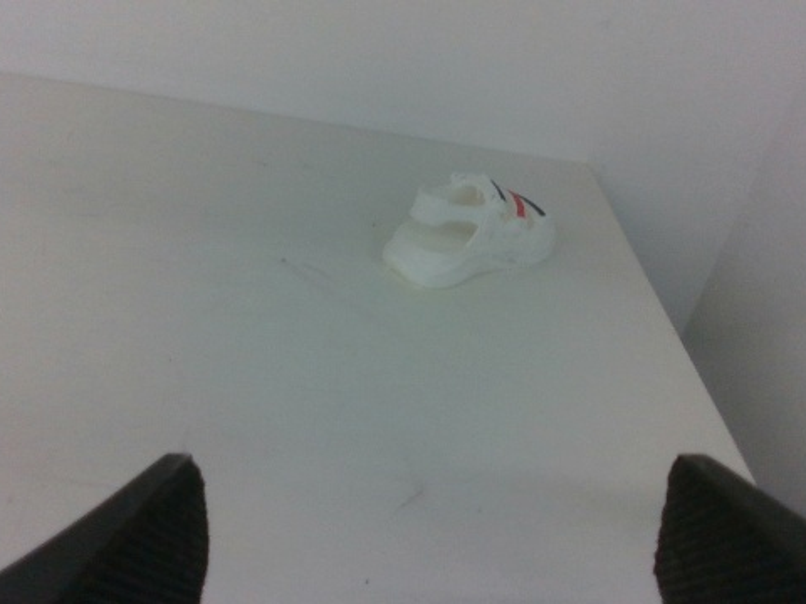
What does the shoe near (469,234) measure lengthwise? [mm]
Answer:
It measures roughly 111 millimetres.
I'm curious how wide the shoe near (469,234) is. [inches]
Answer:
Close to 2.6 inches.
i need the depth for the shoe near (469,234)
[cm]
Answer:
It's 48.0 centimetres away.
